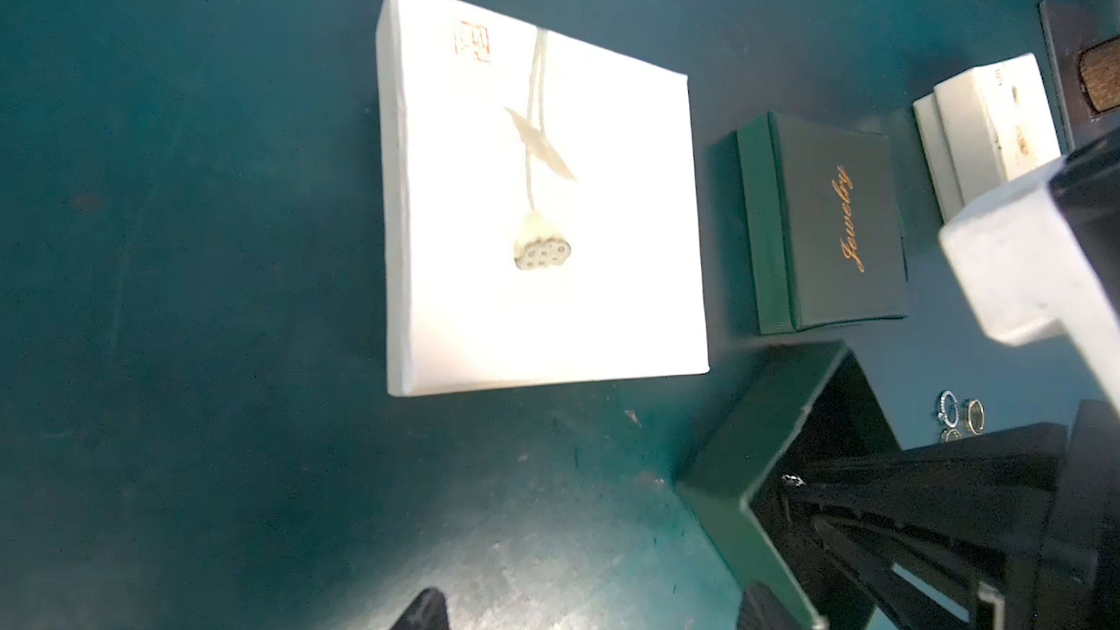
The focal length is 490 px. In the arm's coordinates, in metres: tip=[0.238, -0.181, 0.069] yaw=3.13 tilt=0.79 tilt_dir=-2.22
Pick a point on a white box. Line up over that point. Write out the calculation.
White box: at (547, 187)
Going straight down, the gripper lands at: (494, 512)
Error right in the image ≈ -0.002 m
Error up in the image ≈ 0.082 m
Image right, in the arm's axes = (cos(yaw), sin(yaw)) = (cos(3.13), sin(3.13)) = (-1.000, 0.012)
Image up, in the arm's axes = (-sin(yaw), cos(yaw)) = (-0.012, -1.000)
Move = error right × image right + error up × image up = -0.002 × (-1.000, 0.012) + 0.082 × (-0.012, -1.000) = (0.001, -0.082) m
Target = tip + move = (0.238, -0.181) + (0.001, -0.082) = (0.239, -0.263) m
Length of the move = √(0.001² + (-0.082)²) = 0.082 m
Lined up already (within 0.02 m)? 0.082 ≥ 0.02, so no
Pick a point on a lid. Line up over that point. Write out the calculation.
Lid: at (840, 225)
Going straight down, the gripper lands at: (494, 512)
Error right in the image ≈ 0.135 m
Error up in the image ≈ 0.096 m
Image right, in the arm's axes = (cos(yaw), sin(yaw)) = (cos(3.13), sin(3.13)) = (-1.000, 0.012)
Image up, in the arm's axes = (-sin(yaw), cos(yaw)) = (-0.012, -1.000)
Move = error right × image right + error up × image up = 0.135 × (-1.000, 0.012) + 0.096 × (-0.012, -1.000) = (-0.136, -0.094) m
Target = tip + move = (0.238, -0.181) + (-0.136, -0.094) = (0.102, -0.275) m
Length of the move = √((-0.136)² + (-0.094)²) = 0.165 m
Lined up already (within 0.02 m)? 0.165 ≥ 0.02, so no
